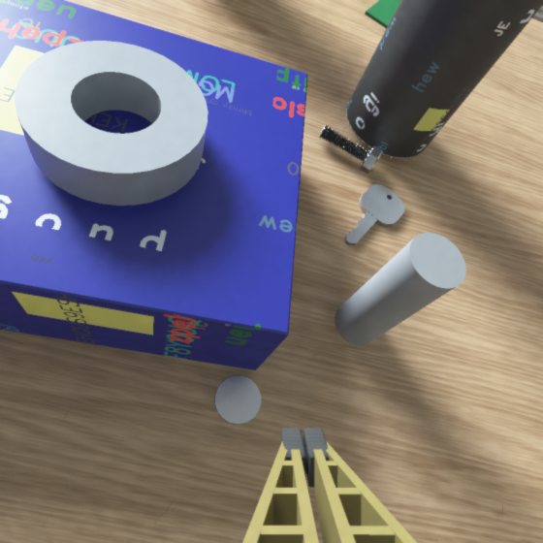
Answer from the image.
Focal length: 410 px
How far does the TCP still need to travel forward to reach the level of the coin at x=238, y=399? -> 2.6 in.
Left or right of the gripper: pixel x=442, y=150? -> Right.
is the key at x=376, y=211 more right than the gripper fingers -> Yes.
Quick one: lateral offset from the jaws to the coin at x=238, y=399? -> Left by 1.0 in.
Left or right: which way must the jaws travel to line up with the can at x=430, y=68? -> Right.
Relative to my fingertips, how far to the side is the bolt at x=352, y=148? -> Right by 1.8 in.
